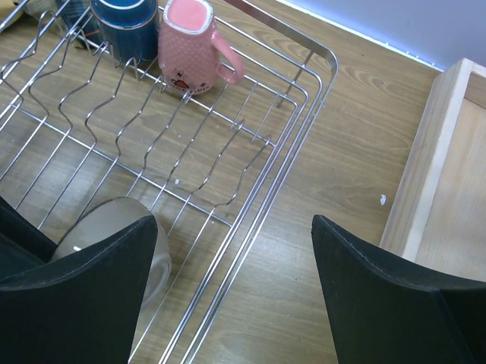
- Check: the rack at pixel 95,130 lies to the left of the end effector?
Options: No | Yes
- Yes
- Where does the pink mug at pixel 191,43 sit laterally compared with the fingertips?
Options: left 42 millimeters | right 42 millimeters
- left 42 millimeters
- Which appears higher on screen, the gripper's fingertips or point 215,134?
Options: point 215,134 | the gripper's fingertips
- point 215,134
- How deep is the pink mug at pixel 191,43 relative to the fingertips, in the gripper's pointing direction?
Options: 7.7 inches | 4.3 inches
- 7.7 inches
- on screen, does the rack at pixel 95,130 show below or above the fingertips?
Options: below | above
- above
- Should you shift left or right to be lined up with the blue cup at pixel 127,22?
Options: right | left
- left
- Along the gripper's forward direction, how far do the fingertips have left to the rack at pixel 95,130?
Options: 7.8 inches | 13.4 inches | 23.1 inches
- 7.8 inches
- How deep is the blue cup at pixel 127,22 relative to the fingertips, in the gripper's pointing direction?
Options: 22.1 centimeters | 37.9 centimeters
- 22.1 centimeters
